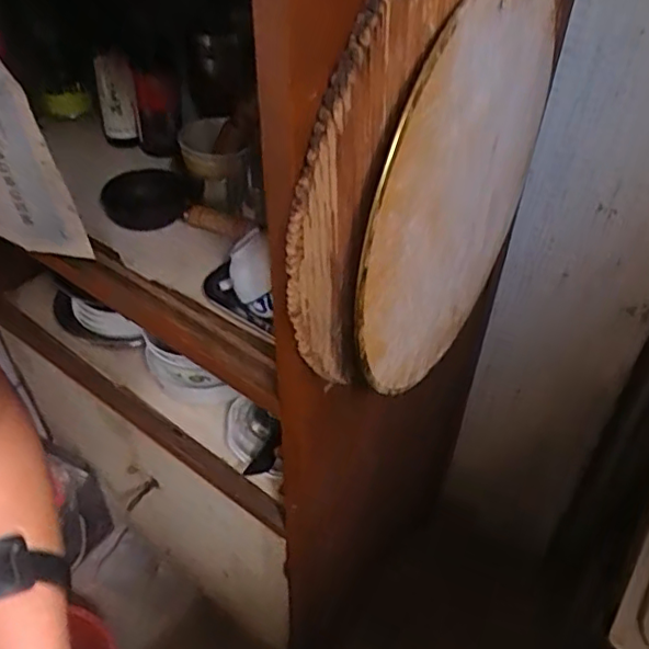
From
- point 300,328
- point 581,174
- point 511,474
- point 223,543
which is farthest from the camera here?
point 511,474

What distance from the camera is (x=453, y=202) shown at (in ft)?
1.929

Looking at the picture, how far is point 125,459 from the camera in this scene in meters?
1.119

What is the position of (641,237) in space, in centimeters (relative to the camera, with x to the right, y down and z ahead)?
(41.9, -11.5, 86.3)

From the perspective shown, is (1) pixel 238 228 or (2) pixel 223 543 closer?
(1) pixel 238 228

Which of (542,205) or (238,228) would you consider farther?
(542,205)

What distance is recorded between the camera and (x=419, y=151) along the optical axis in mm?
492

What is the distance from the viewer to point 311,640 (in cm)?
127.8

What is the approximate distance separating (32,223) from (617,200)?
0.708 m

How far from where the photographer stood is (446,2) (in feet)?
1.542

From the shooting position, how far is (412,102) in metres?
0.462

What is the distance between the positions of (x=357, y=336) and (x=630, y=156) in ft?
1.644

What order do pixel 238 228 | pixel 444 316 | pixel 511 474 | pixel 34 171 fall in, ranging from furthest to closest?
pixel 511 474, pixel 238 228, pixel 444 316, pixel 34 171

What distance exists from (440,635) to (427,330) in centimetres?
79.9

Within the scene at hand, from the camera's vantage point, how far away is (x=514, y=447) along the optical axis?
3.825ft

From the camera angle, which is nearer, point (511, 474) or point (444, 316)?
point (444, 316)

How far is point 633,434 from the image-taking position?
1.009 m

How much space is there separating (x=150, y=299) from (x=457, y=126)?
41.6cm

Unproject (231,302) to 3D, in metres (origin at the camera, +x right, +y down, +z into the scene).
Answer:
(-0.102, -0.025, 0.721)

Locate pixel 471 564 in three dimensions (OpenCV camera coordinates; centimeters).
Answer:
(27.8, 45.1, 123.2)

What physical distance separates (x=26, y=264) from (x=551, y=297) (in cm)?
83.2

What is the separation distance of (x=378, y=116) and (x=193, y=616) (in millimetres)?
1147

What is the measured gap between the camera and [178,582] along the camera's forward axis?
132.9cm
